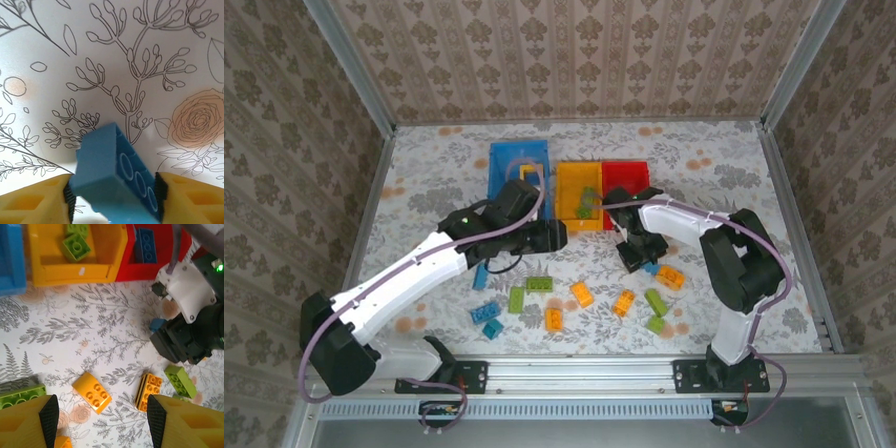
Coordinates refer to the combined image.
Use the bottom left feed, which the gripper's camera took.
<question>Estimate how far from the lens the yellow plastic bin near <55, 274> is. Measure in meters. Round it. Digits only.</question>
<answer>0.23</answer>
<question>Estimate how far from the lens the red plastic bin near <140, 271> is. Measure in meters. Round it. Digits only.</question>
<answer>0.29</answer>
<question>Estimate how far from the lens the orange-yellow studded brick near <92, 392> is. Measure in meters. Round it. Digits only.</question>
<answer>0.27</answer>
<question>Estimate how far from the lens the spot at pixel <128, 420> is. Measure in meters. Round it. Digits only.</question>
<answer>0.32</answer>
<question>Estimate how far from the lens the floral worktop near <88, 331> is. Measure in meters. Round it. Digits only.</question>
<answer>0.29</answer>
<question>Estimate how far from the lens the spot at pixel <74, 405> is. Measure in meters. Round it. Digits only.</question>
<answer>0.27</answer>
